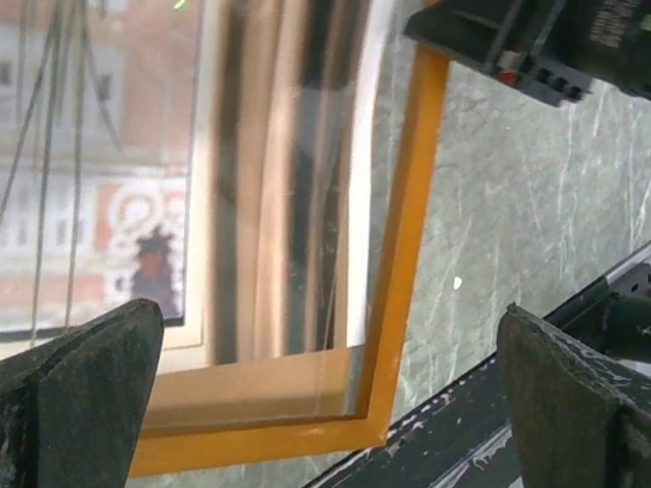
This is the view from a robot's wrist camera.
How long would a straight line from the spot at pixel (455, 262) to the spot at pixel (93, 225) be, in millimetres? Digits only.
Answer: 274
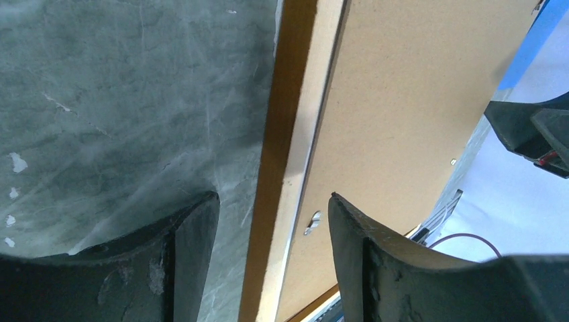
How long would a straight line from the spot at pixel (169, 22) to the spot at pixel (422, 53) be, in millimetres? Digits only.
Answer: 173
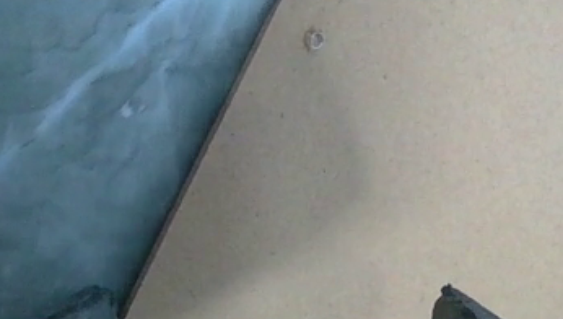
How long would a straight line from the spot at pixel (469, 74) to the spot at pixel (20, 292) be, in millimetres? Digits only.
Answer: 127
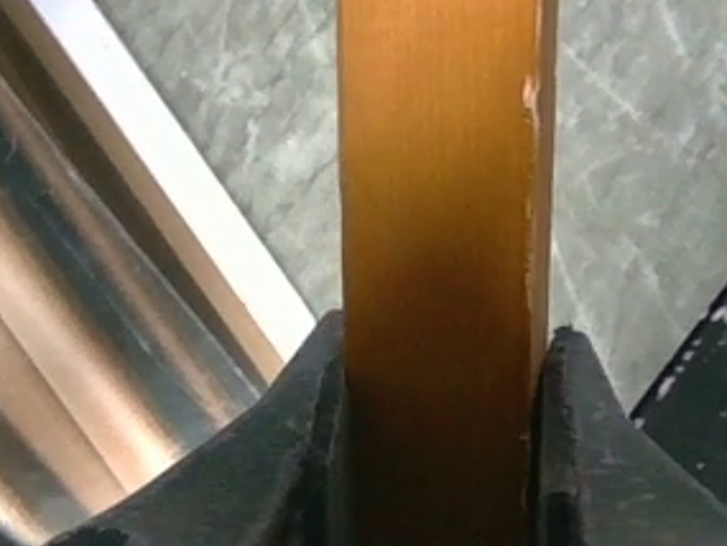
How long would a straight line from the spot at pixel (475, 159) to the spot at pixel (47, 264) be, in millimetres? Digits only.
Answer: 296
